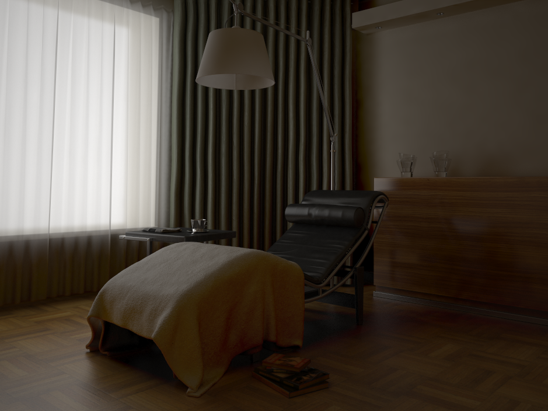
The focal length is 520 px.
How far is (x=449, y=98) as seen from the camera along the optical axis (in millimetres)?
3941

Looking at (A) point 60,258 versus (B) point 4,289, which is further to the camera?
(A) point 60,258

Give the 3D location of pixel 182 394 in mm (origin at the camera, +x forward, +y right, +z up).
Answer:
(2099, -359, -738)

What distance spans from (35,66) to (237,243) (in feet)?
6.55

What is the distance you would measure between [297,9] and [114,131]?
1825 millimetres

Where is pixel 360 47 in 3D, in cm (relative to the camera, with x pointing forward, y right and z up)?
(447, 77, 140)

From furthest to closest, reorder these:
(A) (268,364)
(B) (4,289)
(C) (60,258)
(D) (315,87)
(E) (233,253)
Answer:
(D) (315,87) → (C) (60,258) → (B) (4,289) → (E) (233,253) → (A) (268,364)

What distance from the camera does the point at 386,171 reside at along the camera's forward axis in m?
4.34

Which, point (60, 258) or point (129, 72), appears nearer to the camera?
point (60, 258)

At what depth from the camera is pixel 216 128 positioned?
169 inches

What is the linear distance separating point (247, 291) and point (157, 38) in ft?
8.72

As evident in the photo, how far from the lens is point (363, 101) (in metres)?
4.46

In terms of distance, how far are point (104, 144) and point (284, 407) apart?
2597mm

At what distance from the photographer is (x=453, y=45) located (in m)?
3.90

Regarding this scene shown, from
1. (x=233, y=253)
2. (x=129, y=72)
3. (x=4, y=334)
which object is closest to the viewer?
(x=233, y=253)

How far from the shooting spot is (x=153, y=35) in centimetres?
418

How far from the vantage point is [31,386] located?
85.3 inches

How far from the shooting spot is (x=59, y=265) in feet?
12.1

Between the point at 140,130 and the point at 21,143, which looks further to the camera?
the point at 140,130

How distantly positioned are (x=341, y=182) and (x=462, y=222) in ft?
3.74

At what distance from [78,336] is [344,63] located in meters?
2.92

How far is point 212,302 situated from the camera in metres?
2.27

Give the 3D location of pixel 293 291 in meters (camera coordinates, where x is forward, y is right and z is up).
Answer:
(2.65, 0.10, -0.43)
